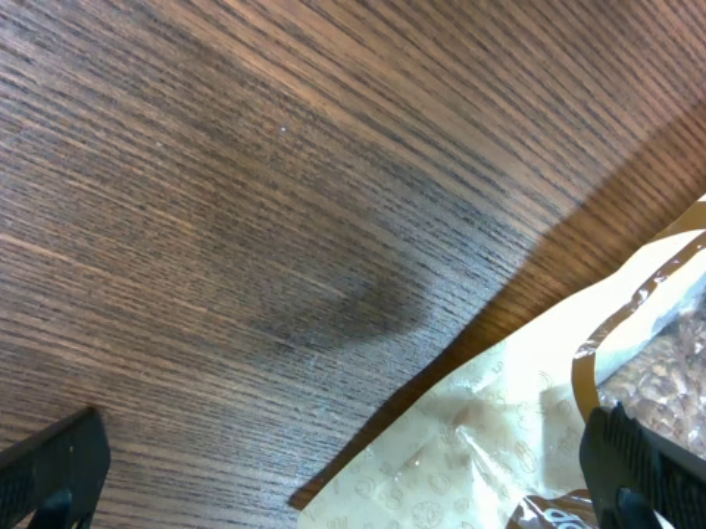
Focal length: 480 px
Out of pixel 346,156 and pixel 499,418, closest to the camera is pixel 346,156.
Out of pixel 667,309 and pixel 327,343, closest to the camera is pixel 327,343.
In camera coordinates, pixel 312,409 has a depth of 114 mm.
Pixel 533,137 sits 112 mm from the camera.
